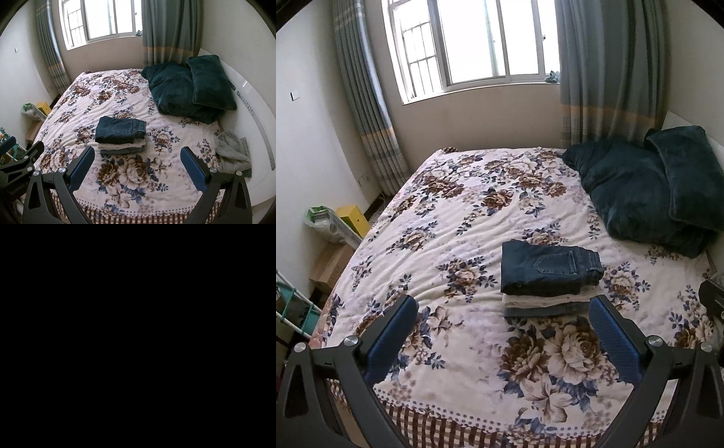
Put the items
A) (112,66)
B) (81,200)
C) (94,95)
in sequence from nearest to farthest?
(81,200)
(94,95)
(112,66)

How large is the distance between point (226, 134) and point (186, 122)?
15.12 inches

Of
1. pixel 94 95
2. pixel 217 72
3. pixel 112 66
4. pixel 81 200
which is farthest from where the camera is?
pixel 112 66

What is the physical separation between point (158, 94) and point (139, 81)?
0.447 meters

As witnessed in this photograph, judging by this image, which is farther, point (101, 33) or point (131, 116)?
point (101, 33)

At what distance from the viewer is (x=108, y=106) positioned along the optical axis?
1.007 m

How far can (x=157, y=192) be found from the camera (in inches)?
19.91

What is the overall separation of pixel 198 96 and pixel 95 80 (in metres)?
1.322

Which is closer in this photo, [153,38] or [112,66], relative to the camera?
[153,38]

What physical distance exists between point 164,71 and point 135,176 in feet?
3.417

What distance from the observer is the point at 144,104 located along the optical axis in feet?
3.290

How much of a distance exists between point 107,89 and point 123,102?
0.335 m

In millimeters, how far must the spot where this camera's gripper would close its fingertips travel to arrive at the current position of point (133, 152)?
603

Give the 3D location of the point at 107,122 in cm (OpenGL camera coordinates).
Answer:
(-20.7, -3.3, -72.9)

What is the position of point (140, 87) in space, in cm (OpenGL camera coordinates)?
(3.7, 33.5, -119.1)

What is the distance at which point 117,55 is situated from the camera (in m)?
1.619

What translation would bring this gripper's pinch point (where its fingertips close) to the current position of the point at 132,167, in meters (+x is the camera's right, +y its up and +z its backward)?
(-0.030, -0.282, -0.495)

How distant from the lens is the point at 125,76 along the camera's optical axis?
1391mm

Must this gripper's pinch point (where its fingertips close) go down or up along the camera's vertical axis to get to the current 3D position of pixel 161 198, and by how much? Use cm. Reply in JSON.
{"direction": "down", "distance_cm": 43.8}

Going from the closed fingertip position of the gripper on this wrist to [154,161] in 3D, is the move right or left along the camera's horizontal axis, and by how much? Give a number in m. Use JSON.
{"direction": "right", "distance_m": 0.111}

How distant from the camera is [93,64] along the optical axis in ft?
5.718

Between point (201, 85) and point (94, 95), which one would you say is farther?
point (94, 95)

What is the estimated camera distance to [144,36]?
4.118 ft

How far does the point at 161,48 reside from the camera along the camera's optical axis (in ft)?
4.532

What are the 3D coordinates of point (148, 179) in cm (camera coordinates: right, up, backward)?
(7.2, -38.0, -56.4)

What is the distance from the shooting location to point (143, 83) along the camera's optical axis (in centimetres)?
125.3

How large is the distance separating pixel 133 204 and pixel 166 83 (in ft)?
3.238
